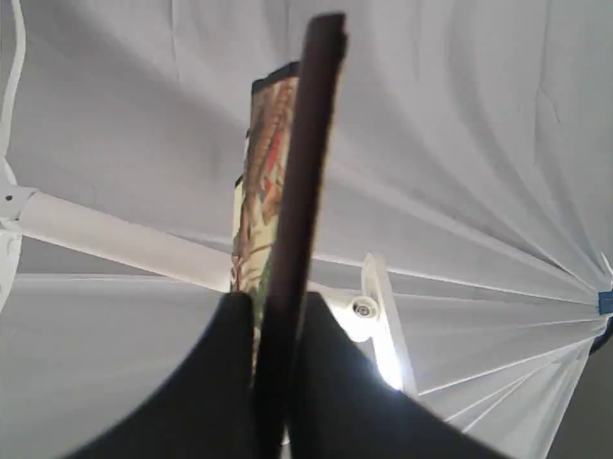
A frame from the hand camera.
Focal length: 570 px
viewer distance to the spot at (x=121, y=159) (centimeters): 119
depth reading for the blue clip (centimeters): 143
